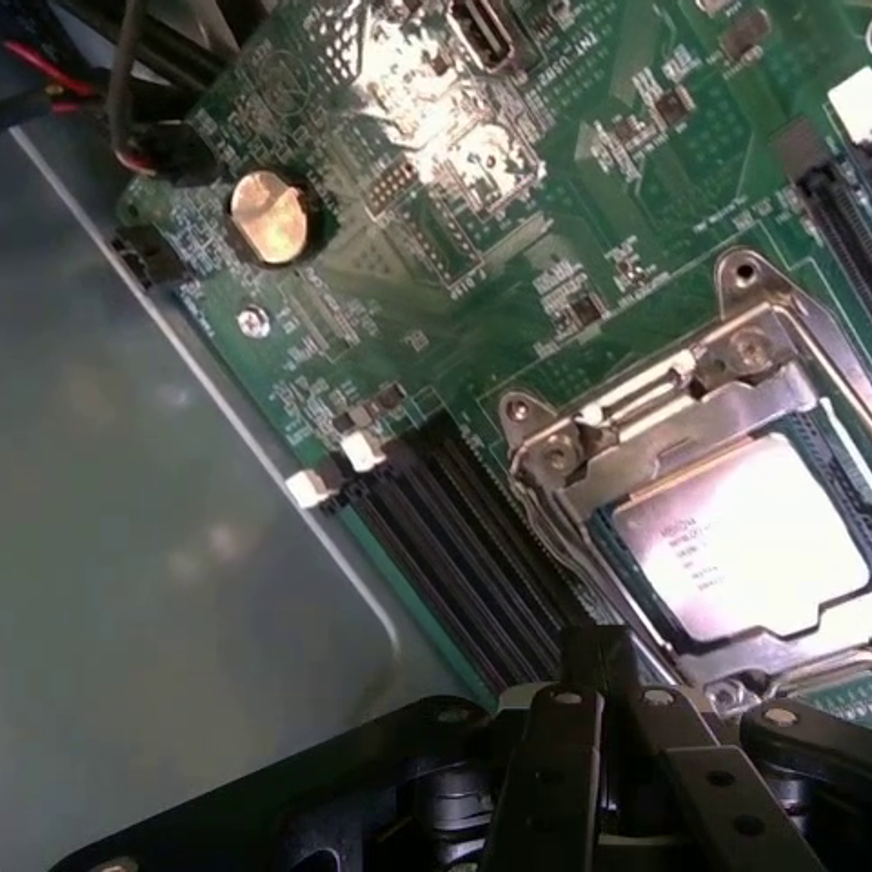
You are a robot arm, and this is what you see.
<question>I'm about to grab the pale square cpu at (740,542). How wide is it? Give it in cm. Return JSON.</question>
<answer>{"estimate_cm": 4.2}</answer>
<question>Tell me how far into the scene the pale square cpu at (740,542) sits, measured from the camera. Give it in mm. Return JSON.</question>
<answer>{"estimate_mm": 148}</answer>
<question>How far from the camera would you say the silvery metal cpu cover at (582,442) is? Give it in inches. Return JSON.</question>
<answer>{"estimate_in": 6.1}</answer>
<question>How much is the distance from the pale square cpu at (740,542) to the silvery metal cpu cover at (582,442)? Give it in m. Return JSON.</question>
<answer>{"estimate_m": 0.039}</answer>
